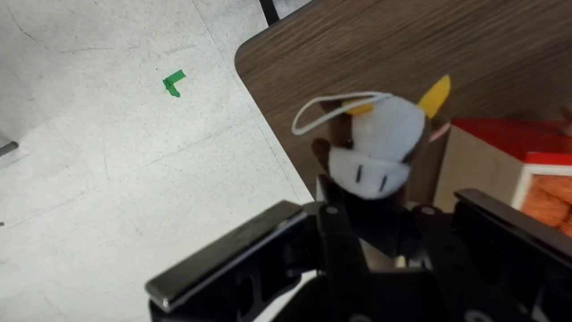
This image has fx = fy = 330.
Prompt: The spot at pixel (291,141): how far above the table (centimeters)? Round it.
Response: 0

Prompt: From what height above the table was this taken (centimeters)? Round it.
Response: 26

